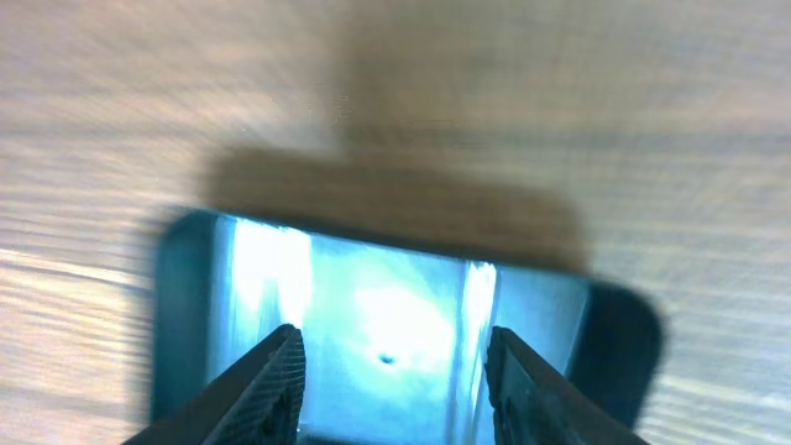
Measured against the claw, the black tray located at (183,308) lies left.
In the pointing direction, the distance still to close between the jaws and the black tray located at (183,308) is 1.9 in.
